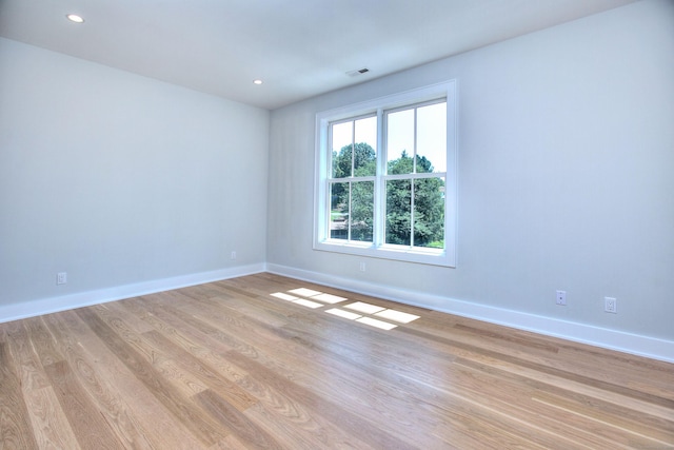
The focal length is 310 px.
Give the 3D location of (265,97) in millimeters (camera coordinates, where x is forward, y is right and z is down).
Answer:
(4547, -1048, -1879)

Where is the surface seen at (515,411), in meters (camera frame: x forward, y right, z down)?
(1.67, 0.97, 1.01)

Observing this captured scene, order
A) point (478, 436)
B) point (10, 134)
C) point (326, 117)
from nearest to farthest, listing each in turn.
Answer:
point (478, 436) < point (10, 134) < point (326, 117)

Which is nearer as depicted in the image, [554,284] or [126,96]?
[554,284]

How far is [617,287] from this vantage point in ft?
8.04

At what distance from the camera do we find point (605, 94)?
8.13ft

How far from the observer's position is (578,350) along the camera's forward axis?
2420mm

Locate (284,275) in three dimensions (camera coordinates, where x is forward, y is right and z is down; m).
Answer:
(4.92, -0.83, 0.81)

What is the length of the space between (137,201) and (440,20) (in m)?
3.81

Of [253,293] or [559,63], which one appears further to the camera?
[253,293]

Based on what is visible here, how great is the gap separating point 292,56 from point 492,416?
3480 millimetres

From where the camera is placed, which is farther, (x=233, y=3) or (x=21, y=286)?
(x=21, y=286)

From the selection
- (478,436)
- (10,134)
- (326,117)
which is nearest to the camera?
(478,436)

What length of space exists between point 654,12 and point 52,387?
4.86 m

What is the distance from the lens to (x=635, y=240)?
238 centimetres

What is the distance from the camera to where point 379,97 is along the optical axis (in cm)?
379

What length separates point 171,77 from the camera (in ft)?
12.6

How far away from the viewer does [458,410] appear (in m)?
1.68

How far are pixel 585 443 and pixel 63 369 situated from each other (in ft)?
10.0

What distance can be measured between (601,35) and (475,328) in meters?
2.65

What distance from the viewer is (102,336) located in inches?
102

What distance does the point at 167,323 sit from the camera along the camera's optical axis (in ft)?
9.55

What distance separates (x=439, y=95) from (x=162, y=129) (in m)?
3.43
